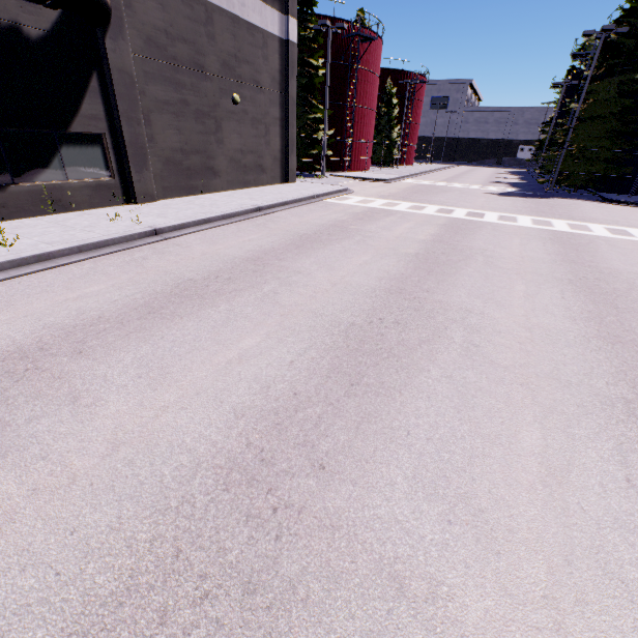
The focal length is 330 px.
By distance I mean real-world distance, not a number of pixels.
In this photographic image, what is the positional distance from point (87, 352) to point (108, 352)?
0.27 metres

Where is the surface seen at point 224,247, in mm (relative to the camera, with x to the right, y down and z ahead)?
(-2658, -2033, 9339)

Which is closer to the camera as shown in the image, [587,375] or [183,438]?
[183,438]

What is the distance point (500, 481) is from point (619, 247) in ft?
41.5

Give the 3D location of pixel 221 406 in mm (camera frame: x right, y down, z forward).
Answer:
(-1112, 996, 3807)

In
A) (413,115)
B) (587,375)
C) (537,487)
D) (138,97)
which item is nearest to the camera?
(537,487)

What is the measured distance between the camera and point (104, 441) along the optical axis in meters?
3.32

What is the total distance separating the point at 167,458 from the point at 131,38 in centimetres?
1471

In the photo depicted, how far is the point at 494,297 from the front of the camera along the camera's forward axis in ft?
22.7

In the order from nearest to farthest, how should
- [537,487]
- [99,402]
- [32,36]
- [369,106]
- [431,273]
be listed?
[537,487], [99,402], [431,273], [32,36], [369,106]

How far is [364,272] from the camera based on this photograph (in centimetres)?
794

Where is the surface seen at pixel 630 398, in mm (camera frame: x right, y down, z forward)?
(3989, 1012, 4214)

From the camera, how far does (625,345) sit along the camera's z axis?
5.39m

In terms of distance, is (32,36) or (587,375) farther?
(32,36)

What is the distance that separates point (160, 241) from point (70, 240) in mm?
2049

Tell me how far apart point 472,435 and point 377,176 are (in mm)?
30172

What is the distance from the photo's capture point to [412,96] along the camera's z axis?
48555 millimetres

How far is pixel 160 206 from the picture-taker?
1281cm

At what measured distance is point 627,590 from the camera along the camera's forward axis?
7.71 ft

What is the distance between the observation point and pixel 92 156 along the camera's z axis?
452 inches

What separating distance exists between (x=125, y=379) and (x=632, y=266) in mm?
12652

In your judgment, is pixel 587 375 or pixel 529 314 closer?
pixel 587 375

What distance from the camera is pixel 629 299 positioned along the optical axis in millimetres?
7131
